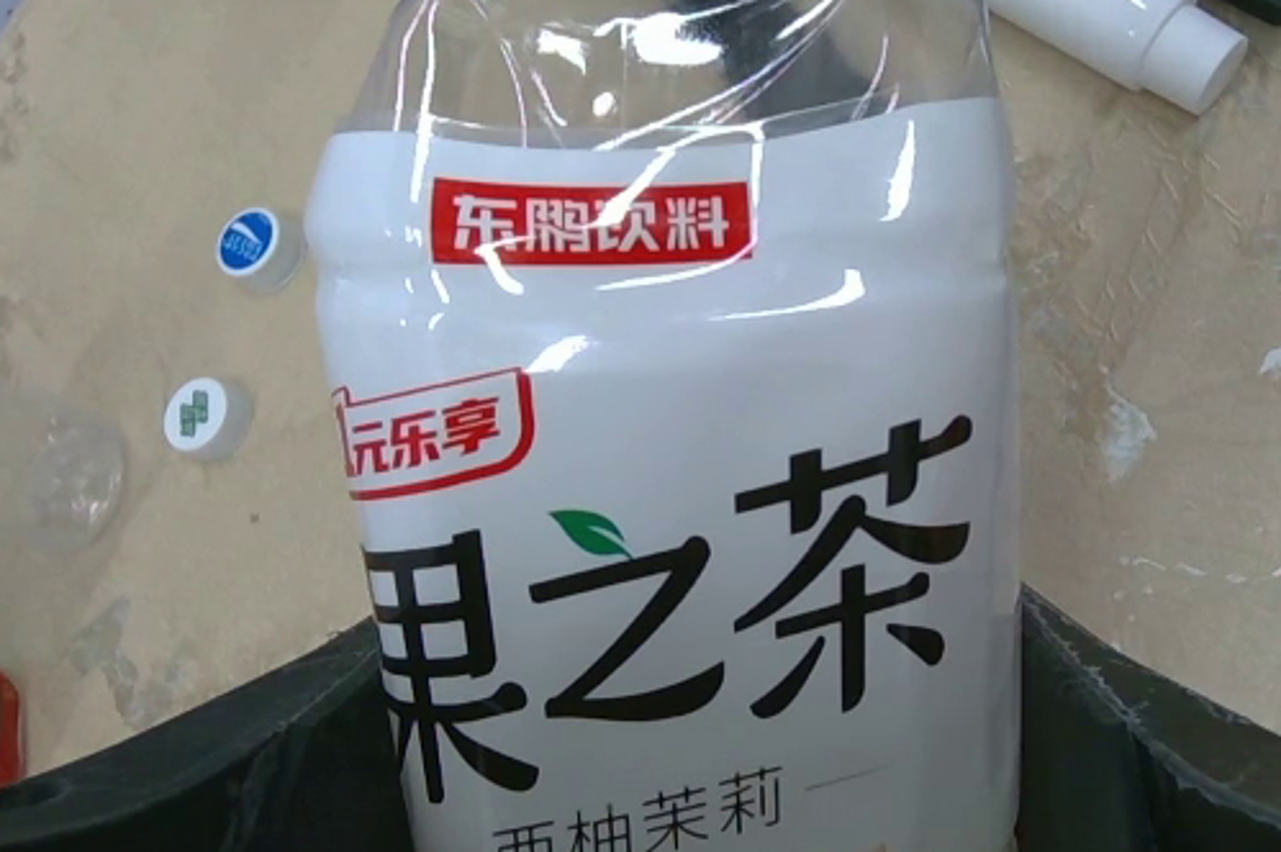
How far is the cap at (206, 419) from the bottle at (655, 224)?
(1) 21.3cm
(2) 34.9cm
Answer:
(2)
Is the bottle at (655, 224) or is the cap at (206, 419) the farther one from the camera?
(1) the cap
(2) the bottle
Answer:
(1)
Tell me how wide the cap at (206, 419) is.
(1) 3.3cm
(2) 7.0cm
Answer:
(1)
